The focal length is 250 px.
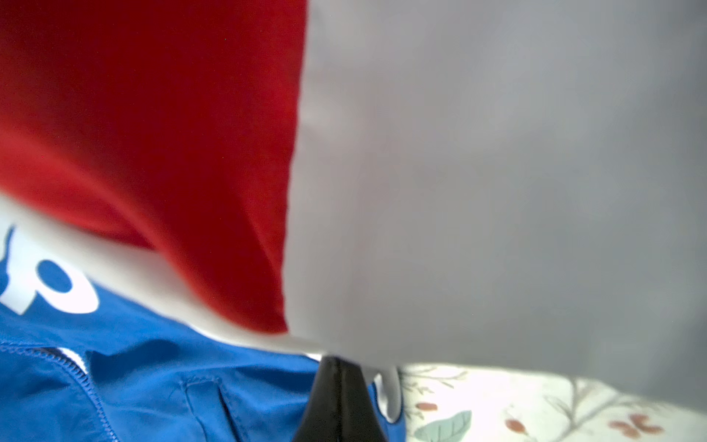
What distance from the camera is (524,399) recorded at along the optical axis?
0.268 ft

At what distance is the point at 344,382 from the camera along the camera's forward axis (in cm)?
7.5

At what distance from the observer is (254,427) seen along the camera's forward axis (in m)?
0.114

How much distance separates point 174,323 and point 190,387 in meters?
0.032

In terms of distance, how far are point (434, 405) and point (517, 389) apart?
0.096 ft

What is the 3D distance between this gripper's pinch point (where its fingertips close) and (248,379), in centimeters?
4.8

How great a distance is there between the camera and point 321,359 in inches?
3.45

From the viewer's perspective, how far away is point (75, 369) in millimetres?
135

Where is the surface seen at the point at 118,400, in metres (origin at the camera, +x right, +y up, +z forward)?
(-0.114, -0.086, 0.124)

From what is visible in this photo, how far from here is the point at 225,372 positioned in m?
0.110

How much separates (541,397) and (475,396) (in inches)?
0.77

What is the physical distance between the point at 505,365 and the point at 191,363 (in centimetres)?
12.3

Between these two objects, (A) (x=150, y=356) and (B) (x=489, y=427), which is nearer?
(B) (x=489, y=427)

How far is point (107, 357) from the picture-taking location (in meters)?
0.127

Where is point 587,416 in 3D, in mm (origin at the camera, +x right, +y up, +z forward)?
(77, -59, 79)

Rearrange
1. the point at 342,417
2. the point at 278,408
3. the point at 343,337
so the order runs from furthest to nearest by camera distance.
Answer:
the point at 278,408, the point at 343,337, the point at 342,417

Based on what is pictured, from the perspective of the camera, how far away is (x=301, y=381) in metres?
0.102

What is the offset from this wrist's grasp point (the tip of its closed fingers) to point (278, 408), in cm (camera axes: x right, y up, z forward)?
(-2.9, -2.8, 1.4)

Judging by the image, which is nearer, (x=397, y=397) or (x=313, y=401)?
(x=313, y=401)

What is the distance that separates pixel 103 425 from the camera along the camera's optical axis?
142 mm

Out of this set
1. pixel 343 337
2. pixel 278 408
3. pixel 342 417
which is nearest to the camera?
pixel 342 417

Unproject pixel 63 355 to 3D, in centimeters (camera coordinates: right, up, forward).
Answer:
(-15.2, -7.0, 13.4)

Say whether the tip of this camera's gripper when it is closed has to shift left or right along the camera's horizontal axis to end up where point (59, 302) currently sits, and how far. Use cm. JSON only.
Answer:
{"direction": "left", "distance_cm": 13.7}

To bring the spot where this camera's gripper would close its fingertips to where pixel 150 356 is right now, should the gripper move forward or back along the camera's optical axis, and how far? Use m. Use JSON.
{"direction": "forward", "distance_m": 0.023}

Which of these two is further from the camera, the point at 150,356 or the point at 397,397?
the point at 150,356

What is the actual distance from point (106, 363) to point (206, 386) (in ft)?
0.197

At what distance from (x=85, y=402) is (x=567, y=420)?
23.2 cm
